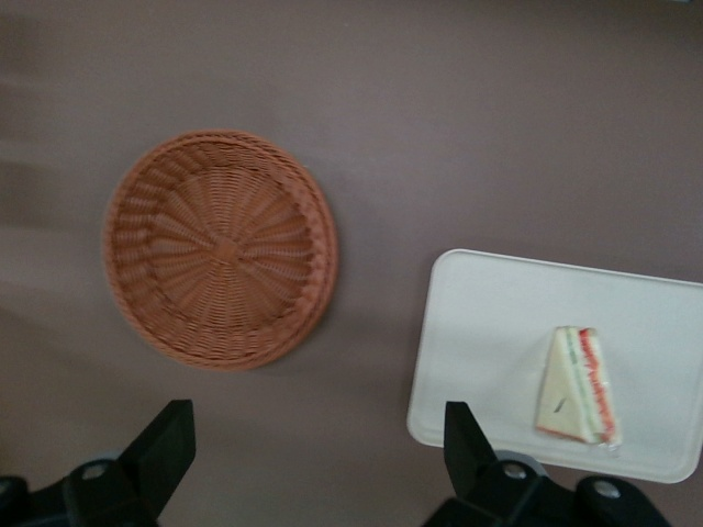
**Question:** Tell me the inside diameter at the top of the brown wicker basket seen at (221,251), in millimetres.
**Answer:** 275 millimeters

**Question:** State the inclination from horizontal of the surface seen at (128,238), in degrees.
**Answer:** 51 deg

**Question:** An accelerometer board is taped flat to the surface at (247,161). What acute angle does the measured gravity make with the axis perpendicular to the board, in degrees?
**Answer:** 54 deg

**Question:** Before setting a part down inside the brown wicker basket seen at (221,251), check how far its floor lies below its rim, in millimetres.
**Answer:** 45 millimeters

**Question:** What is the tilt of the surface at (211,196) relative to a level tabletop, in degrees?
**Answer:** 2 deg

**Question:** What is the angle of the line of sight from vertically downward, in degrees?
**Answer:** 6 deg

